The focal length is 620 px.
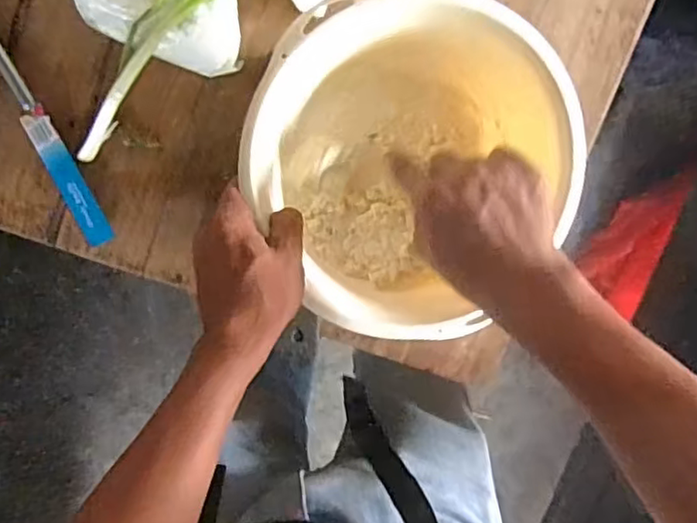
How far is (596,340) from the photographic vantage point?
0.41 metres

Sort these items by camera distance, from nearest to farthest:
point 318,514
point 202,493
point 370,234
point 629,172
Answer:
1. point 202,493
2. point 318,514
3. point 370,234
4. point 629,172

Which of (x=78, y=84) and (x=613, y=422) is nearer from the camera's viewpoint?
(x=613, y=422)

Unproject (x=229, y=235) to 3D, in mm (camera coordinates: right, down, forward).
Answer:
(-85, -18, 420)

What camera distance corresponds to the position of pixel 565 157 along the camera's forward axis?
0.50 meters

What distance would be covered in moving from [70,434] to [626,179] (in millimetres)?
1289

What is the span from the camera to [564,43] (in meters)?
0.58

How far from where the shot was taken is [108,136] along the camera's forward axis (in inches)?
20.03

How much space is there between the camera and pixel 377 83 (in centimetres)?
54.6

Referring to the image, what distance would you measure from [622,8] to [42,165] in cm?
52.3

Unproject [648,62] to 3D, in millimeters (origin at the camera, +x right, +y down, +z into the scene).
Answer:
(538, -367, 1285)

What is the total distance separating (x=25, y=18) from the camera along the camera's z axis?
50.4cm

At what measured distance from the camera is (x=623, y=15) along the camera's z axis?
589 millimetres

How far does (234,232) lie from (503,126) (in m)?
0.25

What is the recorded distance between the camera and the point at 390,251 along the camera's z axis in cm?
54.8

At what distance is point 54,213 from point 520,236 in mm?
394

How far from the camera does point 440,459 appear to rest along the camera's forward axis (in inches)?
23.92

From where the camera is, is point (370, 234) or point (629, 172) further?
point (629, 172)

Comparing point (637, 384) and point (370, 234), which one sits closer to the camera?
point (637, 384)

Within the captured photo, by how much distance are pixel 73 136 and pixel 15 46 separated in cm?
8.9

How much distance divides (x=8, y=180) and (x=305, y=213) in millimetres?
271

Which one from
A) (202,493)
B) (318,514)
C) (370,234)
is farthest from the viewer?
(370,234)

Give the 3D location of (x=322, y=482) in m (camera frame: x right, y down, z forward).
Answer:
(-0.026, 0.192, 0.535)
